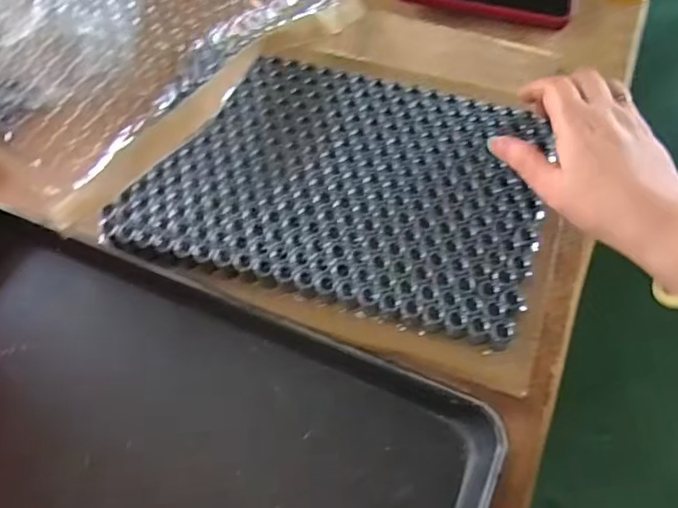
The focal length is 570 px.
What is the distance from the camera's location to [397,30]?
497 millimetres

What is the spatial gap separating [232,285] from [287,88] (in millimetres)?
166

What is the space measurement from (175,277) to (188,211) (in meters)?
0.050

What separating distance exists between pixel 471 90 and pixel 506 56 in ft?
0.157

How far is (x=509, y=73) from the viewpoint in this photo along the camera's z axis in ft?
1.525

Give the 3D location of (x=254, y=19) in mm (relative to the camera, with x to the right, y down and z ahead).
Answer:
(-66, -183, 440)

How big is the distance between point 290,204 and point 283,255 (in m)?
0.039

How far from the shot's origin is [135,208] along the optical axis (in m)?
0.401

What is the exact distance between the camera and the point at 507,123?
416mm

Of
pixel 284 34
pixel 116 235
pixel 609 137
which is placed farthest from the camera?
pixel 284 34

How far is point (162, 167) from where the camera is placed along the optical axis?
1.362ft

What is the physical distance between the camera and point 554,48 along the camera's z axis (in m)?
0.487

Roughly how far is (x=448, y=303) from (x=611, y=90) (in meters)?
0.181

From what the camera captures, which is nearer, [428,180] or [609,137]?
[609,137]

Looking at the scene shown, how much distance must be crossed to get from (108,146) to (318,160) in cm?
14.6

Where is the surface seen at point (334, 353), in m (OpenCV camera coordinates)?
(-0.002, 0.064, 0.362)

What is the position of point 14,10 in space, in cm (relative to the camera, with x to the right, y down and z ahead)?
(-23.2, -17.5, 41.0)

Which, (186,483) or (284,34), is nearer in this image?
(186,483)

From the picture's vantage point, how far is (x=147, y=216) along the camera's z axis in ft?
1.306

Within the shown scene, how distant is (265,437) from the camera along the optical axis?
0.352 metres

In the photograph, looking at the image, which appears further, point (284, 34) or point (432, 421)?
point (284, 34)

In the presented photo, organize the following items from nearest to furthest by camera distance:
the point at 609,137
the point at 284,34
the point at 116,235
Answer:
the point at 609,137
the point at 116,235
the point at 284,34

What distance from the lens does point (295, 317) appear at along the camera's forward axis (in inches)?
14.54
